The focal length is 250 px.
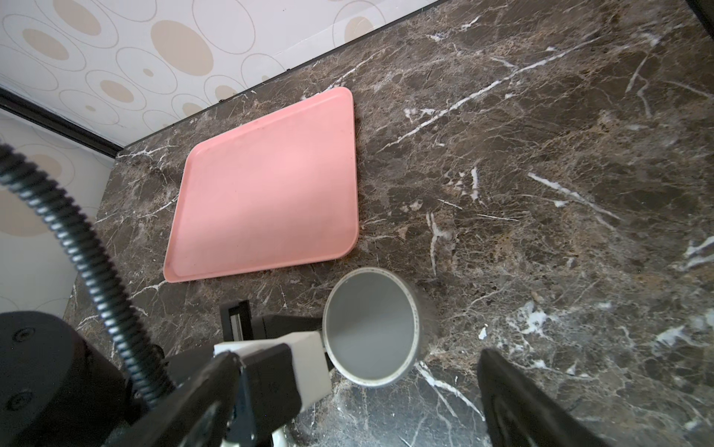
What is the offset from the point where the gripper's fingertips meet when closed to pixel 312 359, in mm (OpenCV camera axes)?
(-21, 14, 30)

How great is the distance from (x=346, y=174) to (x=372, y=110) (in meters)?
0.106

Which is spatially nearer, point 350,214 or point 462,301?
point 462,301

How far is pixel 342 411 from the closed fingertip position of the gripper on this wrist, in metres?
0.233

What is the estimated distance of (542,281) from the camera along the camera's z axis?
0.240m

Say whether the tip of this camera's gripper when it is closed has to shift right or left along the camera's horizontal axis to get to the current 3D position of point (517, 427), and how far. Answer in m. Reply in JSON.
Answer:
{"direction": "right", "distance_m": 0.048}

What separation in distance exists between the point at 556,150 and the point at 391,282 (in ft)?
0.772

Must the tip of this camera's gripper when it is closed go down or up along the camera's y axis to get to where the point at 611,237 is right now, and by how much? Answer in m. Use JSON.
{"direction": "up", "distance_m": 0.036}

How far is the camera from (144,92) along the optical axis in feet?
1.896

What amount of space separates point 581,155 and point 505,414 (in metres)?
0.285

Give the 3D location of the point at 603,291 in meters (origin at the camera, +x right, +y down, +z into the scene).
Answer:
(0.218, 0.058, 0.220)

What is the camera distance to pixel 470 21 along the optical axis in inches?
14.27

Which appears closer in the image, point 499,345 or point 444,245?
point 499,345

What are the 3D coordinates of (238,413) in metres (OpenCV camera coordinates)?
(-0.056, 0.084, 0.117)

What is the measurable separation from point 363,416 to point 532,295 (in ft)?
0.682

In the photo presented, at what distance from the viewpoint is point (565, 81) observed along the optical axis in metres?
0.286

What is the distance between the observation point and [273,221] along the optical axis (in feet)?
1.283

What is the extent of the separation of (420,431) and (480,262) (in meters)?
0.168

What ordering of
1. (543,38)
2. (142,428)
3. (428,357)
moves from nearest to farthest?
(142,428)
(428,357)
(543,38)

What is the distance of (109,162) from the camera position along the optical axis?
734 millimetres

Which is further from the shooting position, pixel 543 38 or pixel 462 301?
pixel 543 38

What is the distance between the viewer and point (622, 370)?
20.2 cm

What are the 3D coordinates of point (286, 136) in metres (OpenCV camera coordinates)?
(-0.122, -0.136, 0.435)

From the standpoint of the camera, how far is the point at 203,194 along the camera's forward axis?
0.481 meters

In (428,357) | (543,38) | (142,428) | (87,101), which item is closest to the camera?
(142,428)

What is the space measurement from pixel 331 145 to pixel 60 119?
29.95 inches

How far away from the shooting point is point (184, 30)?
0.465 meters
